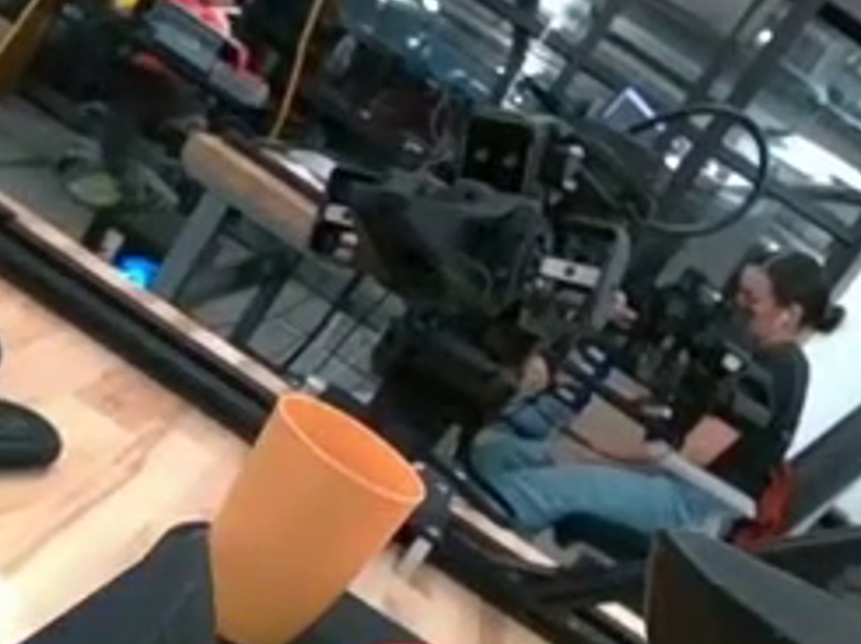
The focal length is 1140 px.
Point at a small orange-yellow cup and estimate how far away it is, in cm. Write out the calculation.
Location: (323, 495)
Edges: (235, 483), (352, 578)
Apparent span = √((352 − 235)² + (578 − 483)²) = 151 px
Actual span ≈ 6.8 cm
Depth = focal length × actual span / apparent span = 1140 × 6.8 / 151 = 51.3 cm
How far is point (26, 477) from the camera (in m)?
0.556
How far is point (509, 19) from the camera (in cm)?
438.4
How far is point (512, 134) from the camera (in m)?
0.631
